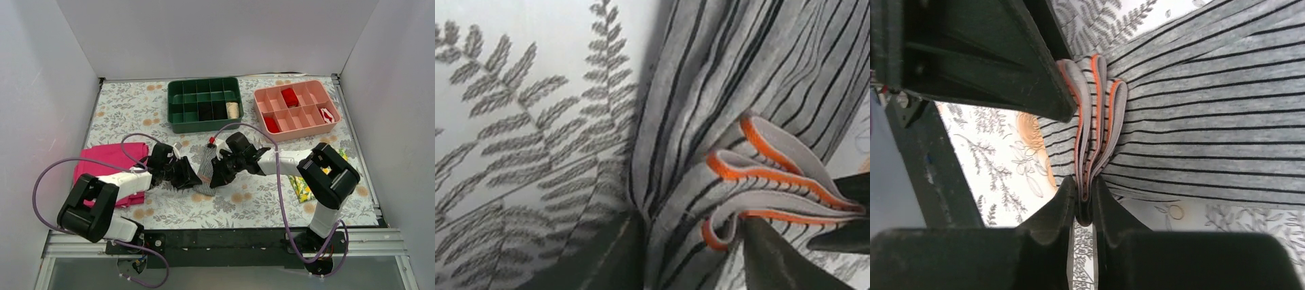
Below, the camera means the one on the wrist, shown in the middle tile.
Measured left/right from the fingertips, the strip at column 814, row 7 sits 3.4 cm to the right.
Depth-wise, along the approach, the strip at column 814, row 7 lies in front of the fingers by 4.3 cm.
